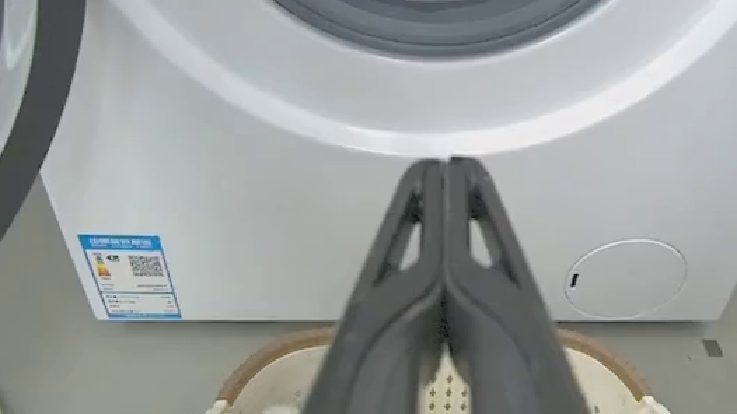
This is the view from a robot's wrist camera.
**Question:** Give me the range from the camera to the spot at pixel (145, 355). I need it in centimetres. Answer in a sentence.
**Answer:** Looking through the camera, the spot at pixel (145, 355) is about 69.4 cm away.

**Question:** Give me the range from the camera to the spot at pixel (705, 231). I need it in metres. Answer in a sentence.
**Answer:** The estimated depth of the spot at pixel (705, 231) from the camera is 0.576 m.

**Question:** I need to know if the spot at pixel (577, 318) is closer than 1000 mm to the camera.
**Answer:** Yep.

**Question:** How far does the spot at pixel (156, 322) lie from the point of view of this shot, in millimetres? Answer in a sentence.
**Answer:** Relative to the camera, the spot at pixel (156, 322) sits at a depth of 723 mm.

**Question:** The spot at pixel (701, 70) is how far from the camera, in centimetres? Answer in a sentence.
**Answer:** From the lens, the spot at pixel (701, 70) is about 46.7 cm away.

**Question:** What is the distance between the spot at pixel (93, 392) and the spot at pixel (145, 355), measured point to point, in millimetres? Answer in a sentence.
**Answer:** In the real scene, the spot at pixel (93, 392) and the spot at pixel (145, 355) are separated by 52 mm, point to point.

